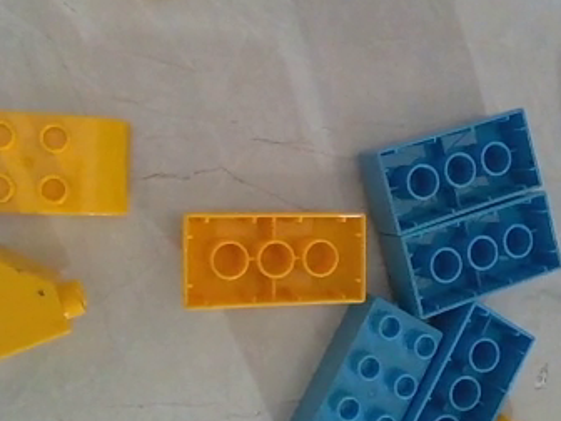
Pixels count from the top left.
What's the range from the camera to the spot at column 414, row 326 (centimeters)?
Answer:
24.0
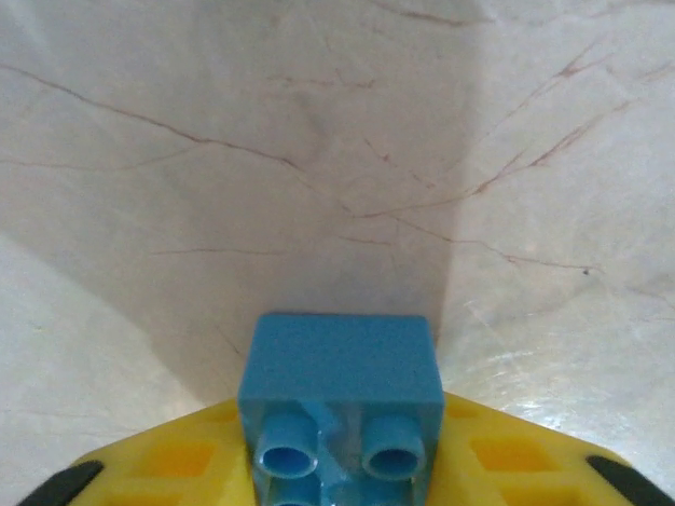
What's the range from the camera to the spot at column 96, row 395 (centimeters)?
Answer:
9.7
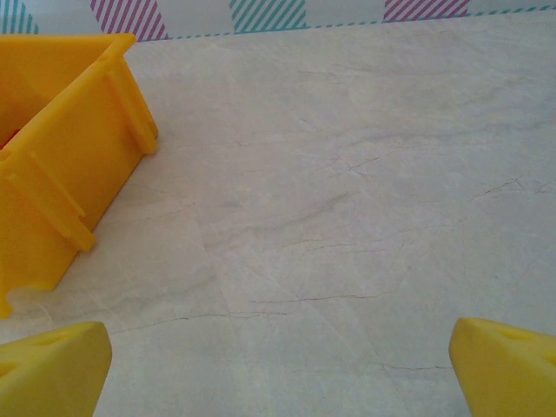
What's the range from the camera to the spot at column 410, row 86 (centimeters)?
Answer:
28.3
